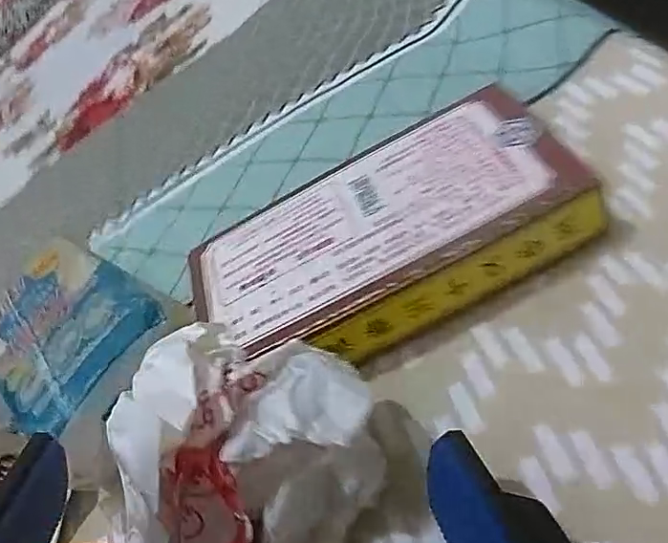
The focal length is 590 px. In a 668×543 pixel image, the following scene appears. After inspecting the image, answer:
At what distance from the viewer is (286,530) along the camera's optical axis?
0.395ft

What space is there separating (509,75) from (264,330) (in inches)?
5.61

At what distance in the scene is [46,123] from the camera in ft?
2.182

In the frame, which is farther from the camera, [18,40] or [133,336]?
[18,40]

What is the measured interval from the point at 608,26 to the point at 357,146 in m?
0.117

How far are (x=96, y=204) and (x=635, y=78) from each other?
0.899 feet

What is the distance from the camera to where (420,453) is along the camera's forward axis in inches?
5.66

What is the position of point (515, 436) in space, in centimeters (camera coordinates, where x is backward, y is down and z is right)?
(-13.6, 3.9, 4.5)

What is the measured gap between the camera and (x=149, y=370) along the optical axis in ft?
0.411

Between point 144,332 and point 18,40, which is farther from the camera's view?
point 18,40

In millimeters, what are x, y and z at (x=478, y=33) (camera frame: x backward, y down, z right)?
(-243, -105, 67)

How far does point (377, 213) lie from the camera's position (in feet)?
0.554

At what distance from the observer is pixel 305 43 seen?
1.022ft

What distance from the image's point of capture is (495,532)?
8.2 centimetres

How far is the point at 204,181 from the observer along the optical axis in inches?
10.57

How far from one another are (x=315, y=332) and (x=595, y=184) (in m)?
0.085

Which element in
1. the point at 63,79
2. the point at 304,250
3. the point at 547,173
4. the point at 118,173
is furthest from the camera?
the point at 63,79

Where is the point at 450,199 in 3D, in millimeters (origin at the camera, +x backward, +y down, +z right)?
(-161, -20, 33)

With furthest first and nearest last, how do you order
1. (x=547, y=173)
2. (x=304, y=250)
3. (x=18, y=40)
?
(x=18, y=40), (x=304, y=250), (x=547, y=173)

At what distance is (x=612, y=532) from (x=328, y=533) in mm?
66

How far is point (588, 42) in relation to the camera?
0.672ft

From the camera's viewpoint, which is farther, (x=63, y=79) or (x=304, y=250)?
(x=63, y=79)

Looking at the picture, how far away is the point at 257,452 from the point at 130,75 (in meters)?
0.582
